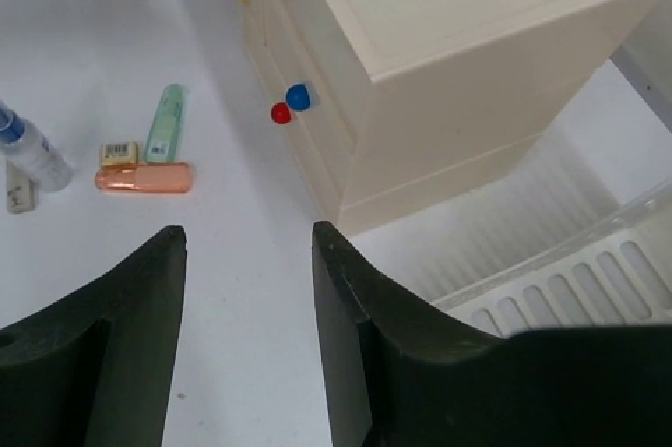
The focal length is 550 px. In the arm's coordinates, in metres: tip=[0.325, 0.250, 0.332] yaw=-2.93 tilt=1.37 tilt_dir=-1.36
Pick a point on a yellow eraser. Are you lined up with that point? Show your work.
Yellow eraser: at (115, 154)
Where the gripper would land if lowered straight down: (262, 383)
Offset right in the image ≈ -0.132 m
Offset up in the image ≈ 0.191 m
Image right, in the arm's axes = (cos(yaw), sin(yaw)) = (cos(-2.93), sin(-2.93)) = (-0.978, -0.210)
Image up, in the arm's axes = (-sin(yaw), cos(yaw)) = (0.210, -0.978)
Move = offset right × image right + offset up × image up = -0.132 × (-0.978, -0.210) + 0.191 × (0.210, -0.978) = (0.169, -0.159) m
Target = tip + move = (0.325, 0.250) + (0.169, -0.159) = (0.494, 0.091) m
Distance to move = √(0.169² + (-0.159)²) = 0.232 m
Lined up (within 0.02 m)? 0.232 ≥ 0.02, so no
